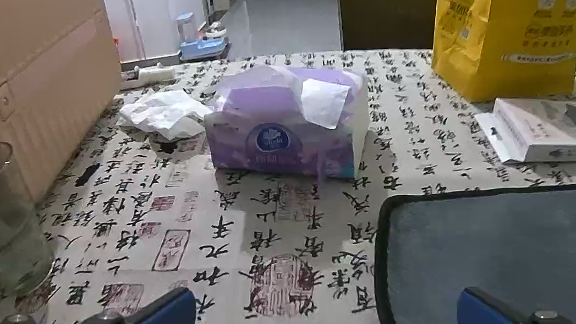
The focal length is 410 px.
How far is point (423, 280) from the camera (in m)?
0.251
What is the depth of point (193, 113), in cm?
45.7
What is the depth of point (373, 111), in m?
0.454
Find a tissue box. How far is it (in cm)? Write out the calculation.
Position in the image: (275, 120)
Opposite edges: (282, 172), (290, 67)
Span in pixels = √((290 - 282)² + (172 - 67)²) = 105 px
True span ≈ 9.1 cm
Distance = focal length · true span / span in pixels = 410 · 9.1 / 105 = 35.5 cm
